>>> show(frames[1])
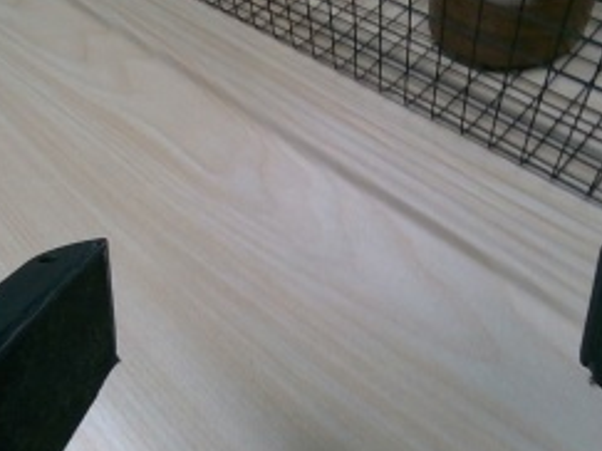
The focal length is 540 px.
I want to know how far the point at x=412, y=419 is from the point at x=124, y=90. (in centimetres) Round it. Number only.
20
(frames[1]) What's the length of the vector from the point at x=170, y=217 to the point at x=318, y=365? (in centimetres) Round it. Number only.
8
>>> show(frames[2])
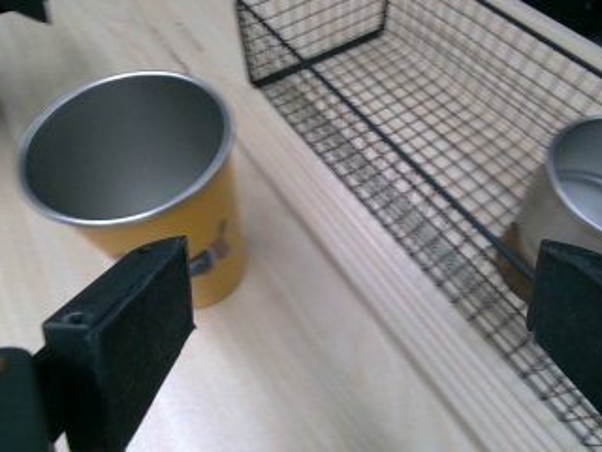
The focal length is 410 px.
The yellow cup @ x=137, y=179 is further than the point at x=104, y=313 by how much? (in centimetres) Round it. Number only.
16
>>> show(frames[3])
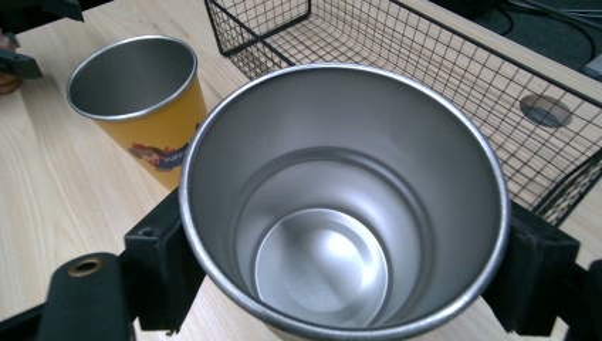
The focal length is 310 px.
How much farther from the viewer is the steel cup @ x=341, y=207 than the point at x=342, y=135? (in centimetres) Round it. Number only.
2
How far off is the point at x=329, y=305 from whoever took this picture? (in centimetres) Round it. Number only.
10
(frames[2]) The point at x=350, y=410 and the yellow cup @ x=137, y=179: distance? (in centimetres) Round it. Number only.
17
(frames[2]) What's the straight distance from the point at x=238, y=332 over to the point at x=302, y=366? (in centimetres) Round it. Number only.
4
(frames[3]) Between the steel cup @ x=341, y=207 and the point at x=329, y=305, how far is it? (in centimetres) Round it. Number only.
4
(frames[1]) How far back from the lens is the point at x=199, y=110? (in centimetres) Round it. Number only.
24
